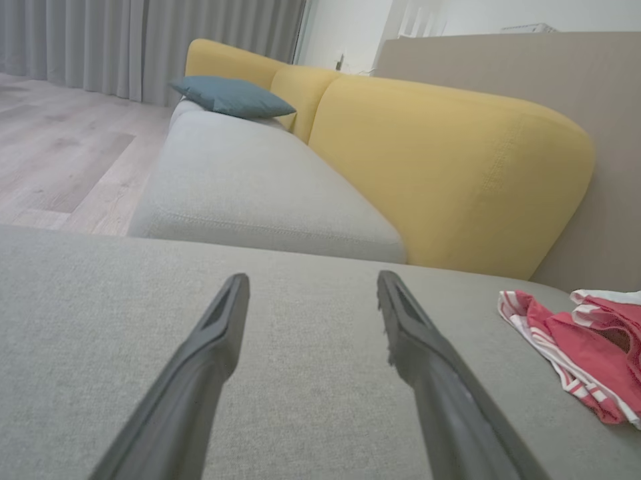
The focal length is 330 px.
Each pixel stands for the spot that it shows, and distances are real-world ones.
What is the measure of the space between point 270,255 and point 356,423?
0.25m

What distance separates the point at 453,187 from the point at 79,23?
3.64 meters

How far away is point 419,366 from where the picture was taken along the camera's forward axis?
0.245 ft

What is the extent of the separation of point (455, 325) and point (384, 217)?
48.3cm

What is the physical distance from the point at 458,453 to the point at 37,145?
2023 mm

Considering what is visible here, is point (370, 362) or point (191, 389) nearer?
point (191, 389)

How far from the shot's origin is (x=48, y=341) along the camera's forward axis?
21.3 cm

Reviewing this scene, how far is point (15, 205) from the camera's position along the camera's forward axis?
39.13 inches

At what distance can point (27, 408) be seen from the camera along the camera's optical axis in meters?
0.17

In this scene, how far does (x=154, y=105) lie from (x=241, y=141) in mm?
2733

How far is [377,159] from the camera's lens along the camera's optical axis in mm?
982

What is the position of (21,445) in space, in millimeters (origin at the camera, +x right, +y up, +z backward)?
(-158, -108, -155)

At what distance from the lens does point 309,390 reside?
237 mm

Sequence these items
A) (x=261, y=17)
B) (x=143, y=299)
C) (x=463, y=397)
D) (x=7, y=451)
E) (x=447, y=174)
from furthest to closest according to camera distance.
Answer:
(x=261, y=17) → (x=447, y=174) → (x=143, y=299) → (x=7, y=451) → (x=463, y=397)

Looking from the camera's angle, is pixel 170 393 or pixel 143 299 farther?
pixel 143 299

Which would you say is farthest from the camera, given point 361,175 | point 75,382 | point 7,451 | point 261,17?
point 261,17

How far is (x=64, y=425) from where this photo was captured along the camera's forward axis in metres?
0.17

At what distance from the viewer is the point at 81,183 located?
1.25 meters

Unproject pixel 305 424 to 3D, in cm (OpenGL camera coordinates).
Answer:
(-1.0, -12.4, -21.3)

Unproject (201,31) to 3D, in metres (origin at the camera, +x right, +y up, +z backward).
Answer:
(-1.122, 1.980, -3.085)

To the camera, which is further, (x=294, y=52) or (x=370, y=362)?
(x=294, y=52)

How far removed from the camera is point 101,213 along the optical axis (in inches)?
43.09

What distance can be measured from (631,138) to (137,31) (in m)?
3.62
